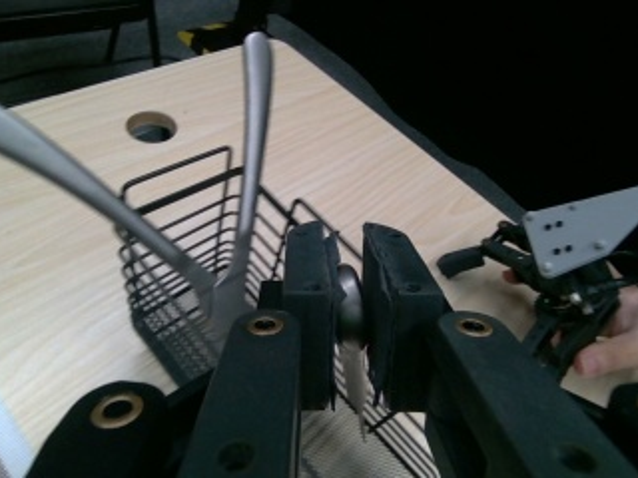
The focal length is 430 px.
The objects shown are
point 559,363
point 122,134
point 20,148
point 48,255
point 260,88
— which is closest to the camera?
point 20,148

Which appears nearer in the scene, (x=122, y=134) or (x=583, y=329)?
(x=583, y=329)

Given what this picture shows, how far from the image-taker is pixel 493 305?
0.401 meters

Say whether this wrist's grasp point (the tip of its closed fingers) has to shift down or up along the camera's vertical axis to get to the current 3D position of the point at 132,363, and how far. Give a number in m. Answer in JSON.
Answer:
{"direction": "down", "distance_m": 0.078}

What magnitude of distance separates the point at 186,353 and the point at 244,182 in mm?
142

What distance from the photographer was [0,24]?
839mm

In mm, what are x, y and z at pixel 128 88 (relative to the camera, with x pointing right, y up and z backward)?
(-206, 163, -461)

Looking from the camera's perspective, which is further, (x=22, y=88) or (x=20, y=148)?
(x=22, y=88)

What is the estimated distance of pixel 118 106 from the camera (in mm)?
441

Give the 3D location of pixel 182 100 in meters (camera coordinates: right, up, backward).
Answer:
(-0.150, 0.152, -0.469)

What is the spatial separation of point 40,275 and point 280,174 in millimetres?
227

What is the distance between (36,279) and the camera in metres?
0.311

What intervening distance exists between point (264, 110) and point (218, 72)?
12.84 inches

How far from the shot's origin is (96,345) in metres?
0.294

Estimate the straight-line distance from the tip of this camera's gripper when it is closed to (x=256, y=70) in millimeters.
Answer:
151

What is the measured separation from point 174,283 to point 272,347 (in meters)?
0.286

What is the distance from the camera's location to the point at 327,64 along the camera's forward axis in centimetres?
154.6

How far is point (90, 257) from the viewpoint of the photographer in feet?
1.089

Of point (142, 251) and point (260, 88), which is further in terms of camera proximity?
point (142, 251)

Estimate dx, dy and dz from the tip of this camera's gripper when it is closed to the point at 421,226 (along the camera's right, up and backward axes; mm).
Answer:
(97, 21, -327)

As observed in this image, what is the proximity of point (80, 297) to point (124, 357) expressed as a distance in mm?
59

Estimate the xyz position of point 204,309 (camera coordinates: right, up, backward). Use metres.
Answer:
(-0.062, -0.038, -0.234)

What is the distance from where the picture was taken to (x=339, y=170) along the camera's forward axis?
18.21 inches

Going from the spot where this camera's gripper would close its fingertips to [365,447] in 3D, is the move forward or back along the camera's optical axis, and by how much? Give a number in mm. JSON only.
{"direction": "forward", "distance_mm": 183}

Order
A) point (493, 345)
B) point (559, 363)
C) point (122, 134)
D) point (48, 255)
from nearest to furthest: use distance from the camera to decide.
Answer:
point (493, 345) < point (559, 363) < point (48, 255) < point (122, 134)

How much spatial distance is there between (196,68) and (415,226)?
31.7 cm

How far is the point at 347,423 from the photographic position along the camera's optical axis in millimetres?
303
